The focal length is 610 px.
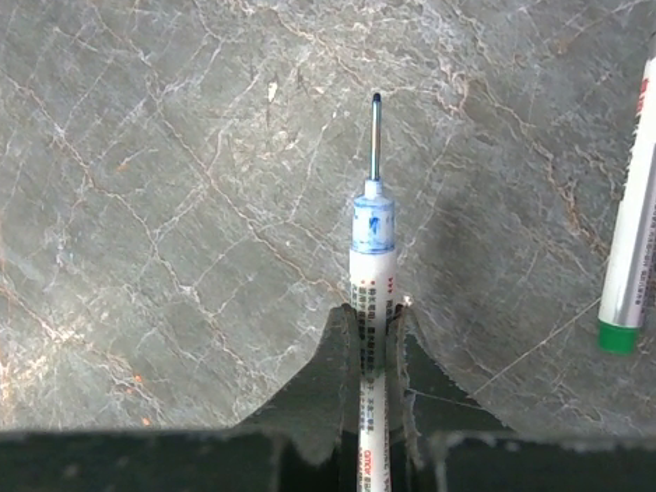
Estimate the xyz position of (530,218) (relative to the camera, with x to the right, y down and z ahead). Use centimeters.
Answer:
(5.5, -0.7, 15.8)

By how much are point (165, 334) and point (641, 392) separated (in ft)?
0.48

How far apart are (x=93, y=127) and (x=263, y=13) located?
0.07 meters

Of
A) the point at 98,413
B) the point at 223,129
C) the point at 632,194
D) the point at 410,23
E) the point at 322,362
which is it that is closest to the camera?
the point at 322,362

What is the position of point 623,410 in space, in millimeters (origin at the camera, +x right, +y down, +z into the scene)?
(80, 45, 156)

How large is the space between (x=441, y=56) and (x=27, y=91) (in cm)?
13.9

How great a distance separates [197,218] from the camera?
0.19 meters

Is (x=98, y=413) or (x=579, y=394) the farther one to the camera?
(x=98, y=413)

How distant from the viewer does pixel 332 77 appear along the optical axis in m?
0.17

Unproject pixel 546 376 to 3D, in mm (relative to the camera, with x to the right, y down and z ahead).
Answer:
(61, 36, 162)

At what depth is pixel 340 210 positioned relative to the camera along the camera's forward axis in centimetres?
17.7

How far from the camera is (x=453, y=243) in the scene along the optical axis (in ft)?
0.55

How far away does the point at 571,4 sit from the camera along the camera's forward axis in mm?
147

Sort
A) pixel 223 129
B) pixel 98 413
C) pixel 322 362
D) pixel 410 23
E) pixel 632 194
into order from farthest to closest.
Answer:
pixel 98 413 > pixel 223 129 > pixel 410 23 > pixel 632 194 > pixel 322 362

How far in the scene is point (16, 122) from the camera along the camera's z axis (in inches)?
8.39

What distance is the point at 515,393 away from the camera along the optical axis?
16.6 cm

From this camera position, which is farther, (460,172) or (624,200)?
(460,172)

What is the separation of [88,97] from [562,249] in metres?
0.15

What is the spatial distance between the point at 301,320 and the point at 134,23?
105 millimetres

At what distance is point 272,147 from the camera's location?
0.18 m

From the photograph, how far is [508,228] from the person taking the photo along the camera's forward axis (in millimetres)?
160

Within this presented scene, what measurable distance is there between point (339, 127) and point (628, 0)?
3.21 inches
